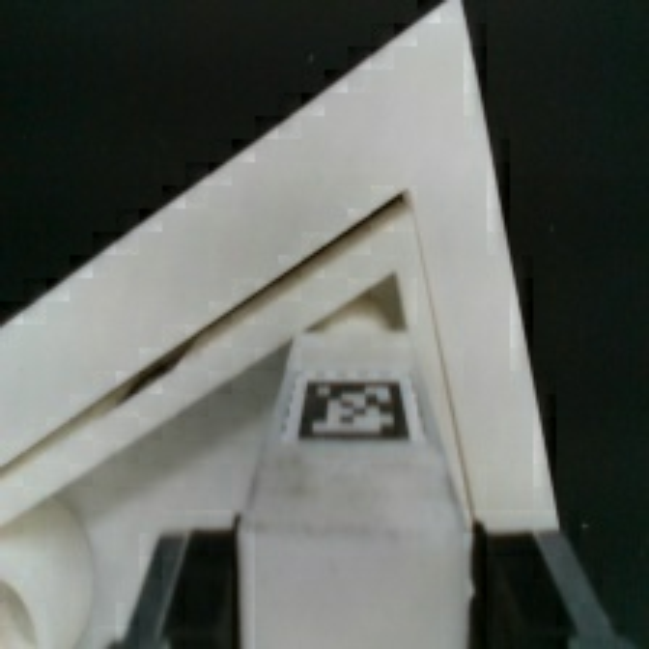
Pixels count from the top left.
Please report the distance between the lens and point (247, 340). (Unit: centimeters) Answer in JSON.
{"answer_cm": 12.2}
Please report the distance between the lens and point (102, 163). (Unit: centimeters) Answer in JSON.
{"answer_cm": 14.8}
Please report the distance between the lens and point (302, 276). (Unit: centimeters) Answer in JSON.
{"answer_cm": 12.0}
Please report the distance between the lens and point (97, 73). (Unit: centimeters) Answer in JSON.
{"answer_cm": 14.5}
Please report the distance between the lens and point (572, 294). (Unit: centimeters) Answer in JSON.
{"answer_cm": 14.4}
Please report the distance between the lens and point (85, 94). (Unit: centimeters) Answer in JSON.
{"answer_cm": 14.6}
